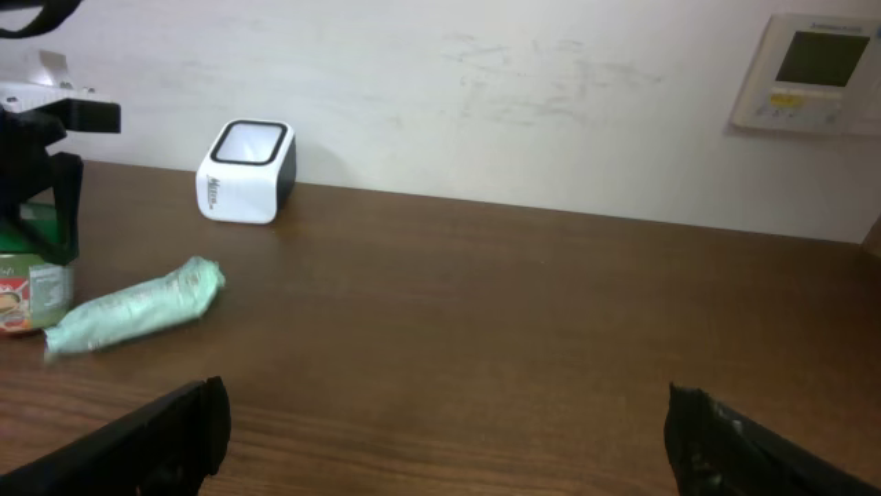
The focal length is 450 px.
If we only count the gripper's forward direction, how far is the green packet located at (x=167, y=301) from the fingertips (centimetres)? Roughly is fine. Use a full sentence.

Along where the gripper points, the separation between its tips and the green packet located at (x=167, y=301) is 21 centimetres.

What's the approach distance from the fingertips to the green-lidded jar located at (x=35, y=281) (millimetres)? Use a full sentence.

The axial distance from the jaws to the green-lidded jar located at (x=35, y=281) is 202 millimetres.

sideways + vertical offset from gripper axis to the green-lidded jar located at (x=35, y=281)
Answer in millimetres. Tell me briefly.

You'd move 287 millimetres to the left and 82 millimetres down.

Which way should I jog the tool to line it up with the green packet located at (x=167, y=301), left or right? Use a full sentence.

The lateral correction needed for the green packet located at (x=167, y=301) is to the left.

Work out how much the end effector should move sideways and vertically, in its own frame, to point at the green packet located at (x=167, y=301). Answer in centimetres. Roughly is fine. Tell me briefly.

It's 20 centimetres to the left and 10 centimetres down.

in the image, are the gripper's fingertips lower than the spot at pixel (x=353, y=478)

No.

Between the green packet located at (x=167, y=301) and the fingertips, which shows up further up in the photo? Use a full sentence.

In the photo, the green packet located at (x=167, y=301) appears further up.

